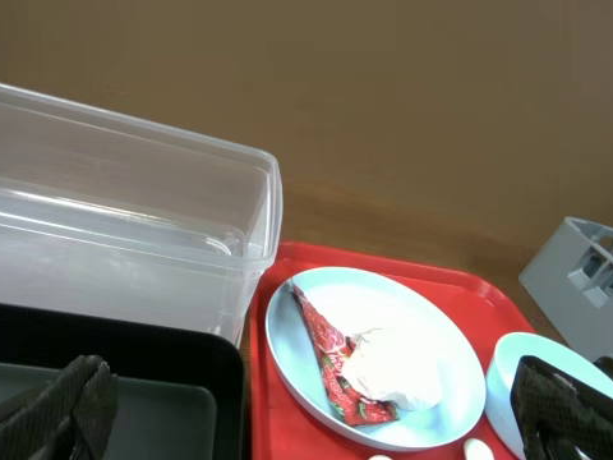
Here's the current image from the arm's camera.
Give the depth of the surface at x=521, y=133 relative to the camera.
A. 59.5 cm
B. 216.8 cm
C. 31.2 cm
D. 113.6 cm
A
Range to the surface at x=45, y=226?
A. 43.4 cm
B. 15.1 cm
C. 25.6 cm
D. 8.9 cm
C
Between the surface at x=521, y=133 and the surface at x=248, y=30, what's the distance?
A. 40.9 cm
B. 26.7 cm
A
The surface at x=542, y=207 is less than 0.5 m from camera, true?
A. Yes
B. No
B
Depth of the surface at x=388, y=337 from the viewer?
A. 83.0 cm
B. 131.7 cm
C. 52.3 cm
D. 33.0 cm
D
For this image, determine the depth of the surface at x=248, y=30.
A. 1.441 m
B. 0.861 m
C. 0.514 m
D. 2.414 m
C
